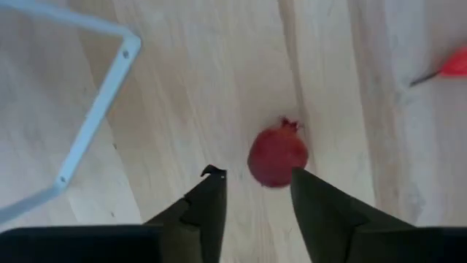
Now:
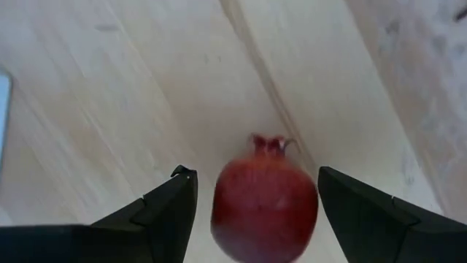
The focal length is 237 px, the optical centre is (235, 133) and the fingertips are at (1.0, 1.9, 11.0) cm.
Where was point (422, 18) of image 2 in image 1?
[393, 79]
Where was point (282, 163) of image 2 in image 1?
[295, 135]
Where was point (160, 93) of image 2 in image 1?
[233, 80]
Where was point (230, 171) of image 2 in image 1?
[267, 132]
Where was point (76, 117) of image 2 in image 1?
[176, 79]
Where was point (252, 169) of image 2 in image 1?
[278, 134]
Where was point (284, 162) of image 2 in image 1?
[296, 135]
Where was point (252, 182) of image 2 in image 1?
[276, 141]
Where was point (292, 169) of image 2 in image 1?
[299, 140]
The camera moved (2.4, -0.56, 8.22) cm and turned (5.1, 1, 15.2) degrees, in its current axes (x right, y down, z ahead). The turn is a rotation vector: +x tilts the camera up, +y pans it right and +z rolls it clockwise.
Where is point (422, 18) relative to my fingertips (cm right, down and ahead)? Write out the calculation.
Match in image 1: (393, 79)
Lens distortion: small
Corrected for the turn = (393, 79) rotated by (-5.1, -1, -15.2) degrees = (367, 64)
Disparity in x = 367 − 422 = -55 px
Pixels from centre = 367 − 235 = 132 px
Depth = (focal length × move right − pixels from centre × move ahead) ÷ disparity = (237 × 2.4 − 132 × 8.22) ÷ (-55) = (568.8 − 1085.04) ÷ (-55) = -516.24 ÷ (-55) = 9.4 cm
Right of the camera ≈ 7.5 cm
Down from the camera ≈ -4.7 cm
From the fingertips = (right, down, depth) − fingertips = (7.5, -4.7, 9.4) − (1.0, 1.9, 11.0) = (6.5, -6.6, -1.6) cm
Would the fingertips close on that exact spot? no
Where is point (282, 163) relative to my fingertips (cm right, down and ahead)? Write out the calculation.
Match in image 1: (295, 135)
Lens distortion: small
Corrected for the turn = (295, 135) rotated by (-5.1, -1, -15.2) degrees = (292, 141)
Disparity in y = 141 − 163 = -22 px
Pixels from centre = 141 − 133 = 8 px
Depth = (focal length × move down − pixels from centre × move ahead) ÷ disparity = (237 × (-0.56) − 8 × 8.22) ÷ (-22) = (-132.72 − 65.76) ÷ (-22) = -198.48 ÷ (-22) = 9.0 cm
Right of the camera = (x − centre x) × depth ÷ focal length = (282 − 235) × 9.0 ÷ 237 = 1.8 cm
Down from the camera = (y − centre y) × depth ÷ focal length = (163 − 133) × 9.0 ÷ 237 = 1.1 cm
From the fingertips = (right, down, depth) − fingertips = (1.8, 1.1, 9.0) − (1.0, 1.9, 11.0) = (0.8, -0.8, -2.0) cm
Would the fingertips close on that exact spot? maybe
